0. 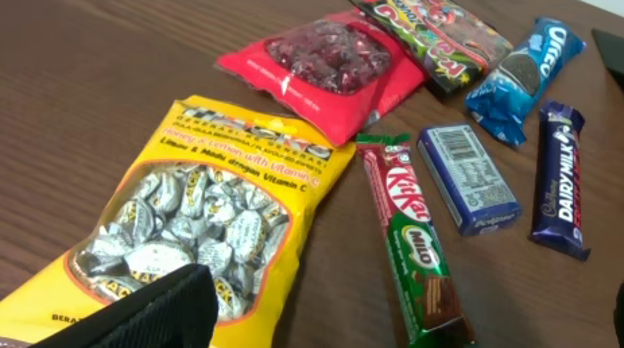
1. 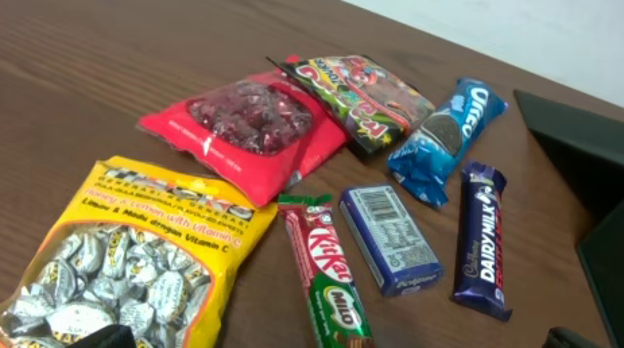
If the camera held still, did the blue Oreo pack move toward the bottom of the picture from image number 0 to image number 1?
Yes
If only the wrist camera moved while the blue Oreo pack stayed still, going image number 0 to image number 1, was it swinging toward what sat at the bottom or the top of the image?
The top
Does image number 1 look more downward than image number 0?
No
